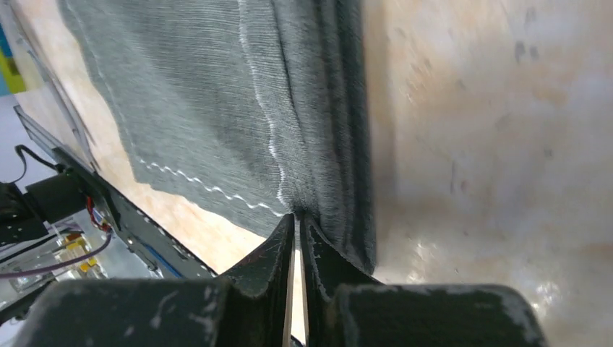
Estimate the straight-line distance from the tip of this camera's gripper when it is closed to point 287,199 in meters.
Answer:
0.01

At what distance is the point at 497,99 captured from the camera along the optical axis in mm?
82

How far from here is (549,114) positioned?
76 mm

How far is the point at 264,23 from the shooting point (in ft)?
0.37

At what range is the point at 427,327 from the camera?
0.100ft

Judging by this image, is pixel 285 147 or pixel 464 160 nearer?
pixel 464 160

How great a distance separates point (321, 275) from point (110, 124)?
29.6 centimetres

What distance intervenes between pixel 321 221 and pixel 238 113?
0.07 meters

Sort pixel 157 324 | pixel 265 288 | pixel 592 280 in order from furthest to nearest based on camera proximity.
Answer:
pixel 592 280, pixel 265 288, pixel 157 324

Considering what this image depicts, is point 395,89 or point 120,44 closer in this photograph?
point 395,89

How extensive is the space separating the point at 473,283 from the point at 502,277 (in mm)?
11

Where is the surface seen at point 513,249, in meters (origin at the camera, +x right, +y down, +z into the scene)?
(0.065, 0.023, 0.097)

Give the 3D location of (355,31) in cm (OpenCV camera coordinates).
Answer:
(1.5, -4.6, 9.9)

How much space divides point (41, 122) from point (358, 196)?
613mm

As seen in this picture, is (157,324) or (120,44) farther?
(120,44)

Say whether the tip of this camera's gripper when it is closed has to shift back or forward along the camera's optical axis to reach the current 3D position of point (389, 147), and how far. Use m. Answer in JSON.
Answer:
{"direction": "back", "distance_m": 0.039}

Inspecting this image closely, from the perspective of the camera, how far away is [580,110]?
72mm

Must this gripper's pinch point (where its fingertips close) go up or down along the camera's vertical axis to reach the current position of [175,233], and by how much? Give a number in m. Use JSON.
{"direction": "down", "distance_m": 0.039}

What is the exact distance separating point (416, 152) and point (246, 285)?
69mm

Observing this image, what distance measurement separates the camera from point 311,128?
0.388 ft

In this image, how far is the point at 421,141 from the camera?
0.10 meters

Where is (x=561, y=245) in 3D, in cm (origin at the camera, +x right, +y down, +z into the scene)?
(7.2, 2.0, 8.8)

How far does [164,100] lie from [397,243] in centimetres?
16.6

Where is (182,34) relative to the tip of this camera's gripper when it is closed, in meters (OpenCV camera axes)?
(-0.058, -0.091, 0.006)

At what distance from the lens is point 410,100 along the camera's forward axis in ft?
0.32

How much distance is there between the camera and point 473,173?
0.10 meters

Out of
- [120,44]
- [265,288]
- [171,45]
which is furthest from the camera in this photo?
[120,44]
